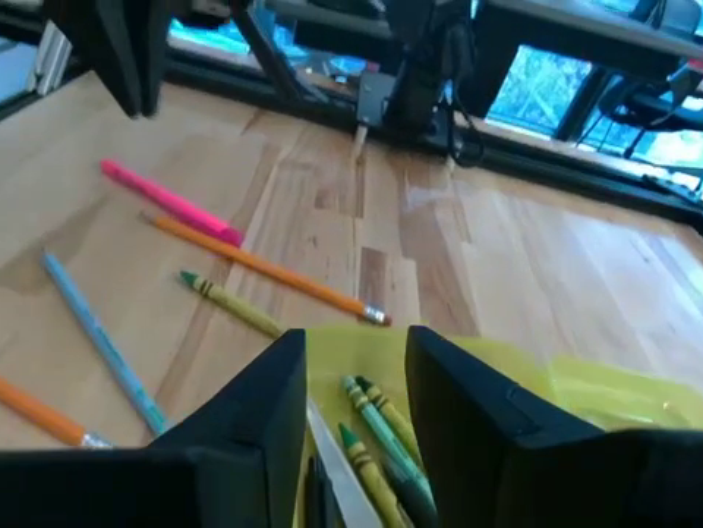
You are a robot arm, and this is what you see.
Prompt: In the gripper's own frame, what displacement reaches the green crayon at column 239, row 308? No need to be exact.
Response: You'd move 53 millimetres to the left, 71 millimetres down and 169 millimetres forward.

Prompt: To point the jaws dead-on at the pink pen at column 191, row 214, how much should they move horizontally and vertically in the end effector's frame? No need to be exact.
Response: To line the gripper up with the pink pen at column 191, row 214 in its own frame, it should move 97 millimetres to the left and 31 millimetres down.

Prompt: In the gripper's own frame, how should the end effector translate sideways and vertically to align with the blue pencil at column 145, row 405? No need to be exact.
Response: To line the gripper up with the blue pencil at column 145, row 405 in its own frame, it should move 88 millimetres to the left and 86 millimetres down.

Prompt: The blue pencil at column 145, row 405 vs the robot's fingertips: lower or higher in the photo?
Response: The blue pencil at column 145, row 405 is lower in the photo.

